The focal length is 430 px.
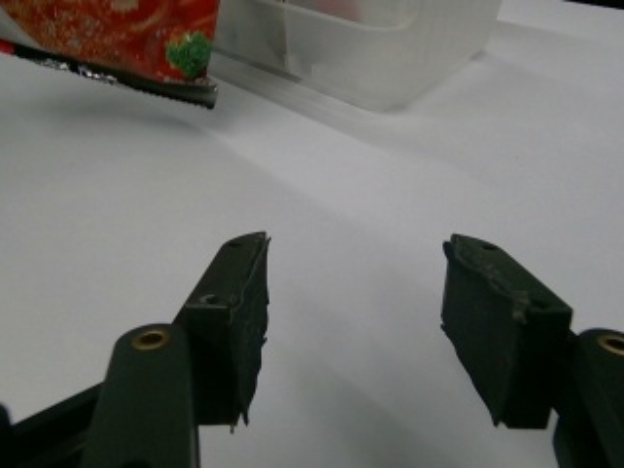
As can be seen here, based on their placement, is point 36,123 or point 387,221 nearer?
point 387,221

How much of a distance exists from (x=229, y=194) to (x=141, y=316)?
2.96 inches

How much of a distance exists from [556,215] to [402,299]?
0.276ft

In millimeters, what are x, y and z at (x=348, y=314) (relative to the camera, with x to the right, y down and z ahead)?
(14, 30, 159)

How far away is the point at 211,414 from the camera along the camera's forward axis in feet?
0.240

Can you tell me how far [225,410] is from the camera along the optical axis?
73 millimetres

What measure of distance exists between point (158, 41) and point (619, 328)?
0.237m

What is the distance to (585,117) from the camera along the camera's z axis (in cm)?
23.7

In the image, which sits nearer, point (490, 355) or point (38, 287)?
point (490, 355)

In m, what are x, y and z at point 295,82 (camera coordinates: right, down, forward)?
(-0.011, -0.103, 0.290)

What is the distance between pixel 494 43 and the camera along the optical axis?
0.312m

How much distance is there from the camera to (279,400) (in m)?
0.139

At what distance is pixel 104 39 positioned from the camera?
21.4cm

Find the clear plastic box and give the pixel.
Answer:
(371, 45)

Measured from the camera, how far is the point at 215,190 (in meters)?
0.217

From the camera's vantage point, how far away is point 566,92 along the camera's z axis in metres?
0.257

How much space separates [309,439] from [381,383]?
0.029 m
